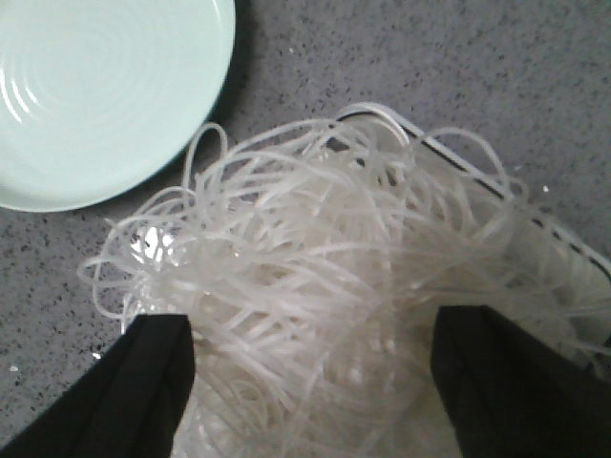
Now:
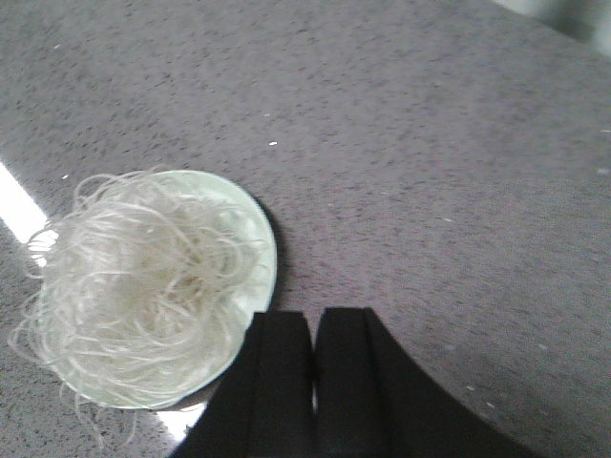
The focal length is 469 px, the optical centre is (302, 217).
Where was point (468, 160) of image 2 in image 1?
out of view
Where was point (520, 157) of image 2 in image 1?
out of view
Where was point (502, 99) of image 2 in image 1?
out of view
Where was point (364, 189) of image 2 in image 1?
out of view
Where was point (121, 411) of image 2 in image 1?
[38, 216]
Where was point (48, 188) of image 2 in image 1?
out of view
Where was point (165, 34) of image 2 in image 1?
out of view
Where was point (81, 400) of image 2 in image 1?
out of view
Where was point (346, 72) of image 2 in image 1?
out of view
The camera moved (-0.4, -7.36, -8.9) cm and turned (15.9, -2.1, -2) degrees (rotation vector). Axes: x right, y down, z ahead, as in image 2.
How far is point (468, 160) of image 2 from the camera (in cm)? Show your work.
In image 1: out of view, so can't triangulate
Depth ≈ 37.7 cm
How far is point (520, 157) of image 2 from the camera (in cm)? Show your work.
In image 1: out of view, so can't triangulate
Depth ≈ 37.1 cm
